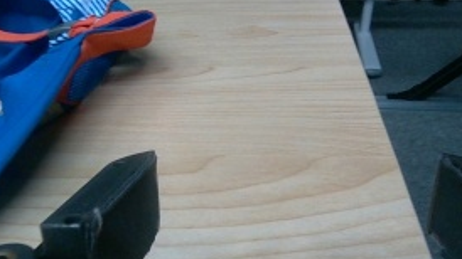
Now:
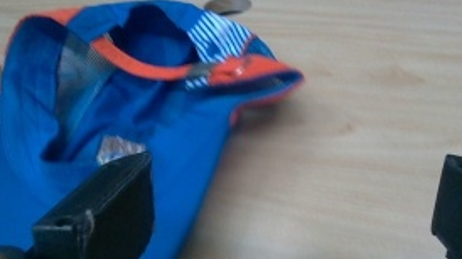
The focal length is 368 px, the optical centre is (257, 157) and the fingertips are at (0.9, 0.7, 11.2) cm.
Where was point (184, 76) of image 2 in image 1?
[45, 35]
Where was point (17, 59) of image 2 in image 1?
out of view
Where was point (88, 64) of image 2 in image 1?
out of view
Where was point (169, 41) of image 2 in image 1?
[37, 18]
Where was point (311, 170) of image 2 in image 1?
[174, 100]
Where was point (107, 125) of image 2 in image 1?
out of view
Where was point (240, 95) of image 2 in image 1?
[96, 39]
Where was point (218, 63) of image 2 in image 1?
[79, 21]
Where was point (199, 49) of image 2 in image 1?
[63, 15]
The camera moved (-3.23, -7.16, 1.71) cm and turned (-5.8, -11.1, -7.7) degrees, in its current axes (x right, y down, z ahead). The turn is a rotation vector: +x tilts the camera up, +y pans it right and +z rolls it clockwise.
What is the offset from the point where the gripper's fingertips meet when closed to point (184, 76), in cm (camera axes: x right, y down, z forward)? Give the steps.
Same point in image 1: (45, 35)
Lens distortion: small
Corrected for the turn = (45, 35) rotated by (5.8, 11.1, 7.7) degrees = (144, -18)
Shift in y = -18 - 76 = -94 px
Pixels from centre = -18 - 157 = -175 px
Depth = (focal length * move down - pixels from centre * move ahead) / shift = (368 * (-7.16) - (-175) * 1.71) / (-94) = (-2634.88 - (-299.25)) / (-94) = -2335.63 / (-94) = 24.8 cm
Right of the camera = (x - centre x) * depth / focal length = (184 - 257) * 24.8 / 368 = -4.9 cm
Down from the camera = (y - centre y) * depth / focal length = (76 - 157) * 24.8 / 368 = -5.5 cm
Offset = (right, down, depth) - fingertips = (-4.9, -5.5, 24.8) - (0.9, 0.7, 11.2) = (-5.8, -6.2, 13.6) cm
Between the fingers? no
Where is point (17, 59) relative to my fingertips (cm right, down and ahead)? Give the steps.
Same point in image 1: out of view, so can't triangulate
Depth ~ 25.0 cm
Right of the camera ~ -16.5 cm
Down from the camera ~ -6.8 cm
Offset = (right, down, depth) - fingertips = (-16.5, -6.8, 25.0) - (0.9, 0.7, 11.2) = (-17.4, -7.5, 13.8) cm
Between the fingers? no
